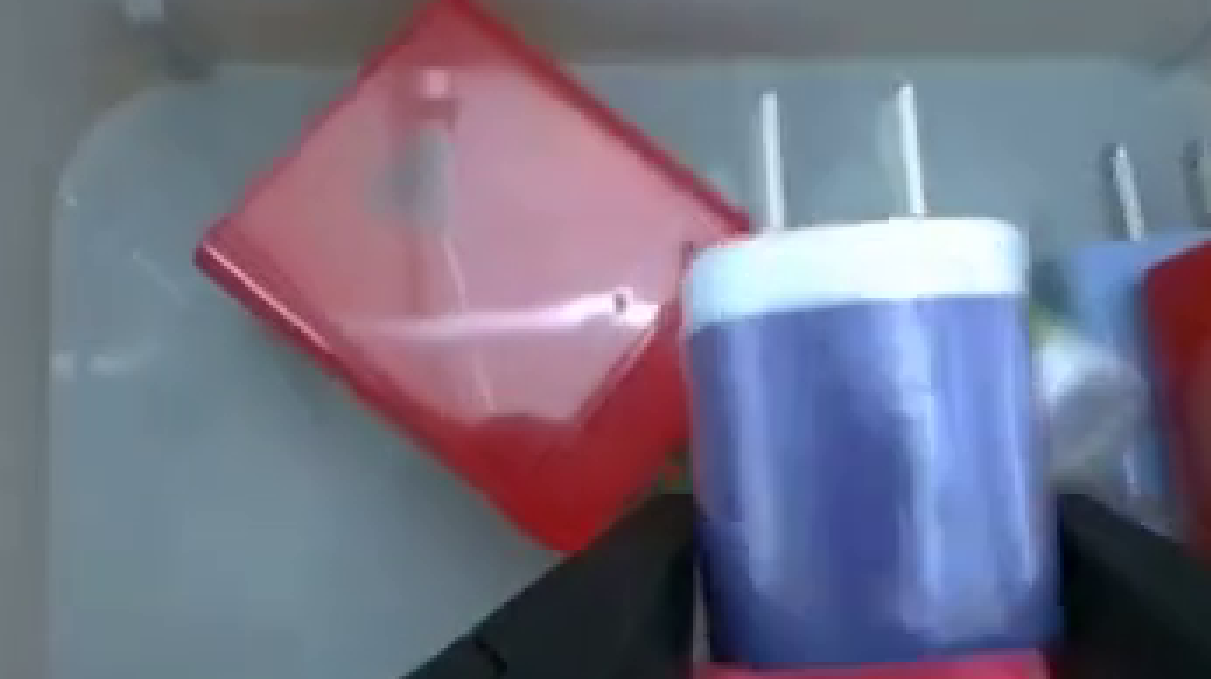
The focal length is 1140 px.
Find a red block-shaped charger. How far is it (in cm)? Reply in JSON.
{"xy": [463, 236], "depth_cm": 13.7}
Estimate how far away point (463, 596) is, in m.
0.151
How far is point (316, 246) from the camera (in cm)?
13.4
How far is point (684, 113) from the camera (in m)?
0.169
